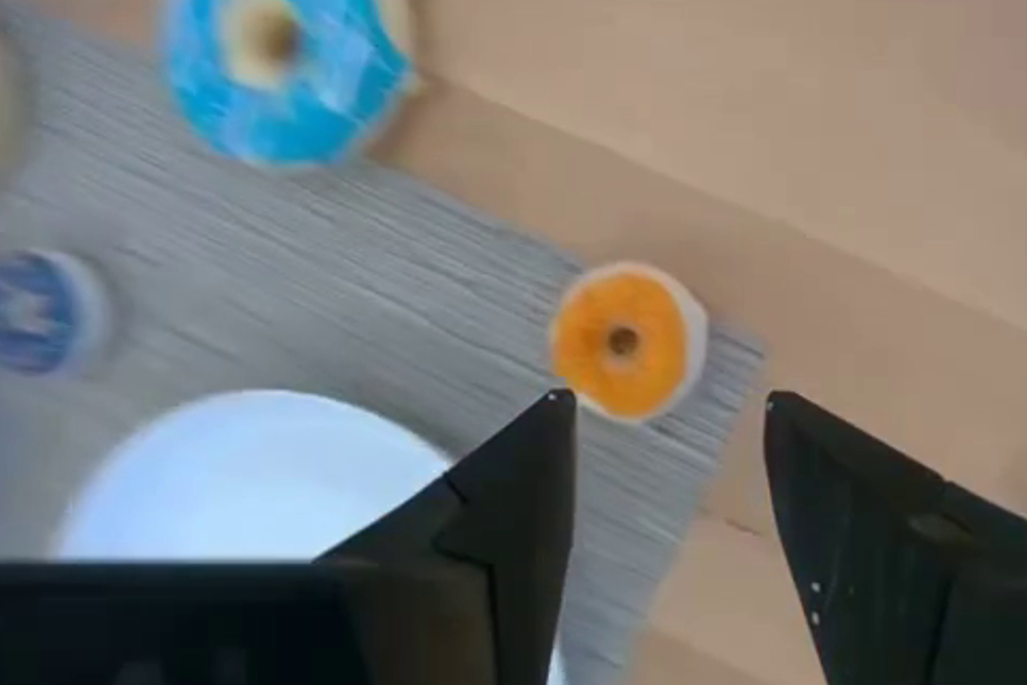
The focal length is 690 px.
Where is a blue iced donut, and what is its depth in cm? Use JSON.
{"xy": [288, 32], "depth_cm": 21.5}
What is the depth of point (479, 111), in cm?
23.2
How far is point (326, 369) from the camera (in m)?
0.247
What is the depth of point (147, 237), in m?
0.257
